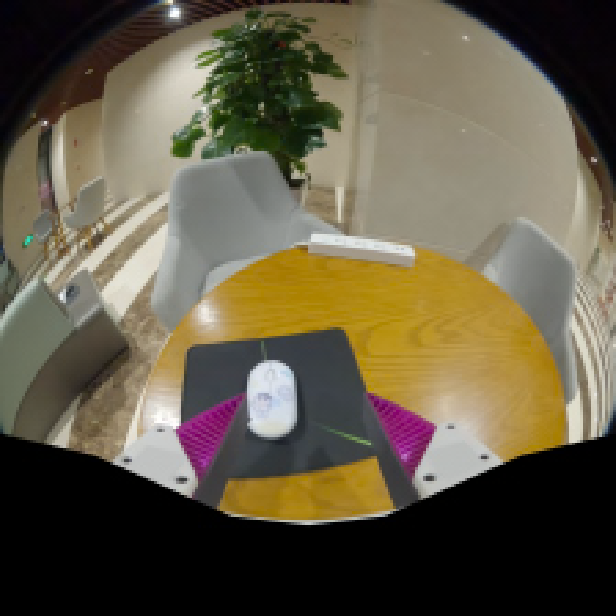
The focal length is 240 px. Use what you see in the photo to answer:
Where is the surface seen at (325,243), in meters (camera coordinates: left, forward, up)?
(-0.037, 0.499, 0.136)

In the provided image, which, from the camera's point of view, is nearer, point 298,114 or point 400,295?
point 400,295

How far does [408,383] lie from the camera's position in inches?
11.95

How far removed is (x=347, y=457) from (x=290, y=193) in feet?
3.374

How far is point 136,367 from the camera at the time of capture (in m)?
1.086

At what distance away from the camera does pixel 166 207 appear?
109.62 inches

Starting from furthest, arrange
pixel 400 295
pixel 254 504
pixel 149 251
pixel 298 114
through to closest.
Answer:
pixel 149 251
pixel 298 114
pixel 400 295
pixel 254 504

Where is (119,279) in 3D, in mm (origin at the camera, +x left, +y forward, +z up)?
(1677, 1630, 249)

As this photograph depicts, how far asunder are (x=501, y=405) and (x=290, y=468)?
33.4cm

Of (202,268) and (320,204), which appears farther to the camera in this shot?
(320,204)

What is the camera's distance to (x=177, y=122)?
7.861ft

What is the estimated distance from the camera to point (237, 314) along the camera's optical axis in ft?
1.259

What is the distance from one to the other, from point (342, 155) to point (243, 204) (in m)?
2.688

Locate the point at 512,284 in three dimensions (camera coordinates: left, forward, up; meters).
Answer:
(-0.913, 0.771, 0.101)

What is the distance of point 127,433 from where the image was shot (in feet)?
2.642

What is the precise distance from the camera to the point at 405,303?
1.364ft

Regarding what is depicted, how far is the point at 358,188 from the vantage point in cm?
111.7

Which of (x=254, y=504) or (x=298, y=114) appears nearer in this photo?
(x=254, y=504)

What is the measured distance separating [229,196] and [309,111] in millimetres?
689

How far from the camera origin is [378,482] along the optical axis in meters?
0.209

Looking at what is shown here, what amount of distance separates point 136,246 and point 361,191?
2.327 meters

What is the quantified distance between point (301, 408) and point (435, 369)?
0.207 metres

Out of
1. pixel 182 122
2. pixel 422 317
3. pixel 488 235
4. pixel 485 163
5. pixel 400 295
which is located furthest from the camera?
pixel 182 122
